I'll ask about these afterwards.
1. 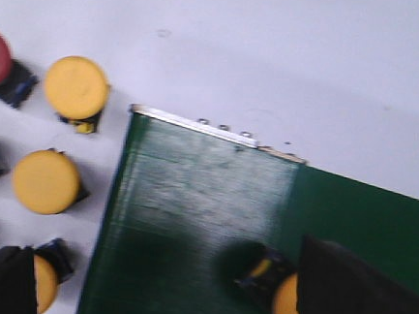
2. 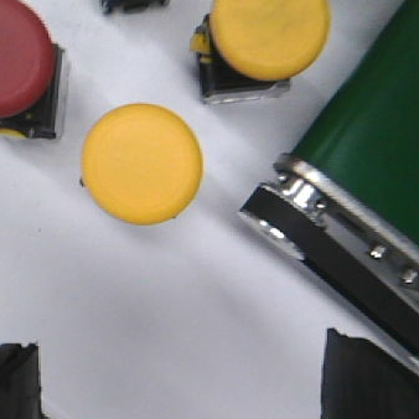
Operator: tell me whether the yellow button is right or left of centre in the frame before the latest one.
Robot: left
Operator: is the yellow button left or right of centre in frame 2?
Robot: left
